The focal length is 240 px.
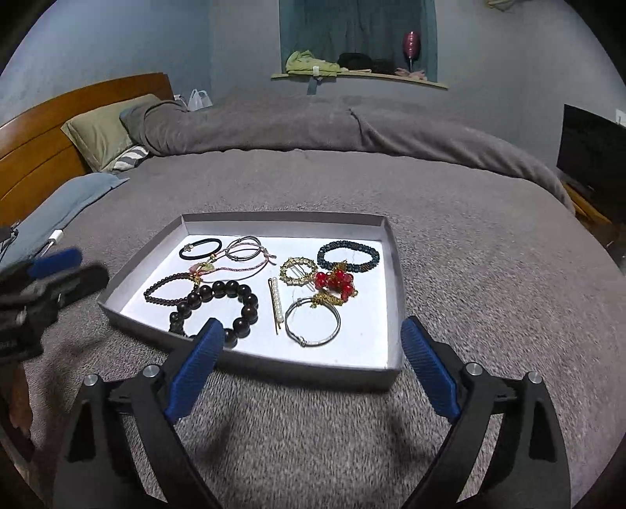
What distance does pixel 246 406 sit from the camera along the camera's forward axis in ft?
0.46

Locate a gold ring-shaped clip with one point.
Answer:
(298, 270)

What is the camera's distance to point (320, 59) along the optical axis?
6.362 feet

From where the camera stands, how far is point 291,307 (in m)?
0.21

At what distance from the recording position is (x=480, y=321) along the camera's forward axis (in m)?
0.18

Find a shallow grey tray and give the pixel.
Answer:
[395,274]

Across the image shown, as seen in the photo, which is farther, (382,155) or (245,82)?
(245,82)

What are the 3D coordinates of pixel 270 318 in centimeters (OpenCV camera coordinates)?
(-3.4, 5.5, 20.7)

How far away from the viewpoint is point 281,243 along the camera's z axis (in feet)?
0.99

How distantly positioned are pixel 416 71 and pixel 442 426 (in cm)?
267.1

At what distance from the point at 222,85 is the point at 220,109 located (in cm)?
129.2

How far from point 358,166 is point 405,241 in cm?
31.1

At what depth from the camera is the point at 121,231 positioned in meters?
0.37

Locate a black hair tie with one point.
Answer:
[200,248]

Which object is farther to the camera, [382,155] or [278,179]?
[382,155]

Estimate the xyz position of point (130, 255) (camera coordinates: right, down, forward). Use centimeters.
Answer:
(-28.3, -0.3, 30.5)

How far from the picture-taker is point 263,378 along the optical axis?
0.16 metres

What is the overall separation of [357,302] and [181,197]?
1.457 ft

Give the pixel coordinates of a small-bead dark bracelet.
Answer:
(164, 291)

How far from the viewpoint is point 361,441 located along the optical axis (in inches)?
4.55

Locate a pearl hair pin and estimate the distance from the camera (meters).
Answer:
[276, 304], 0.215 meters

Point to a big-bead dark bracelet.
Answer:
(219, 309)

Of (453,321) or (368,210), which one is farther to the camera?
(368,210)
